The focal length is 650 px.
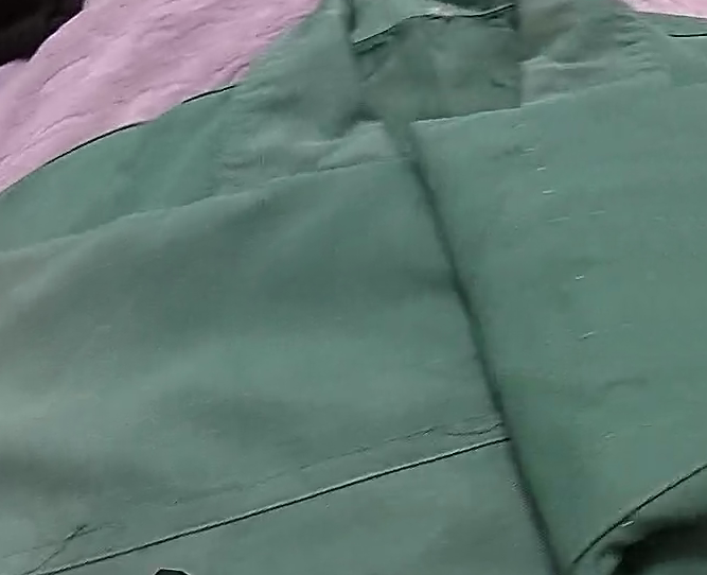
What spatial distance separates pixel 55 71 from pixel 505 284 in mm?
266

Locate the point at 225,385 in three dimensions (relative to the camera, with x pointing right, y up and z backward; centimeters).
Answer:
(-3.6, -2.6, -17.8)

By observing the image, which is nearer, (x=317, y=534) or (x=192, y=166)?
(x=317, y=534)

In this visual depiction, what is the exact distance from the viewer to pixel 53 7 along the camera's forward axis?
1.167 ft

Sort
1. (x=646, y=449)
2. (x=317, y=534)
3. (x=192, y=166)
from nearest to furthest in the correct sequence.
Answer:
(x=646, y=449) → (x=317, y=534) → (x=192, y=166)

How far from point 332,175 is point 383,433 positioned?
92 millimetres

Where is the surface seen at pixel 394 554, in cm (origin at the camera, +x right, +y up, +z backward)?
(0.9, -6.4, -14.8)

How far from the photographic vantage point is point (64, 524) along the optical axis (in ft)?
0.530

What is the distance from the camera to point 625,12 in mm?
239

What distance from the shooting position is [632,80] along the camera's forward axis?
0.727 ft

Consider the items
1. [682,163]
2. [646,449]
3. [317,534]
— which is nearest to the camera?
[646,449]

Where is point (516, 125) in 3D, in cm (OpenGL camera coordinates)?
(5.1, 5.3, -20.2)

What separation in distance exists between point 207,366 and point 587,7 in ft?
0.650

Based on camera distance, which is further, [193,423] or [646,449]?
[193,423]

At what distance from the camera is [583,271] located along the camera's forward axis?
0.542 ft

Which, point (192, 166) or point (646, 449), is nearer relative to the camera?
point (646, 449)

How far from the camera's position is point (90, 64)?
302 mm

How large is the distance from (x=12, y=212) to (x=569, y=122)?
0.200 metres

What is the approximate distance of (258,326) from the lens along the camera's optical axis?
18.7cm

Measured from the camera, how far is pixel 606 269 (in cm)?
16.4

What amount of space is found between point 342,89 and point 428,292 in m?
0.095

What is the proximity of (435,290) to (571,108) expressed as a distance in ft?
0.262

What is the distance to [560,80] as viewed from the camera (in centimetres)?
23.6
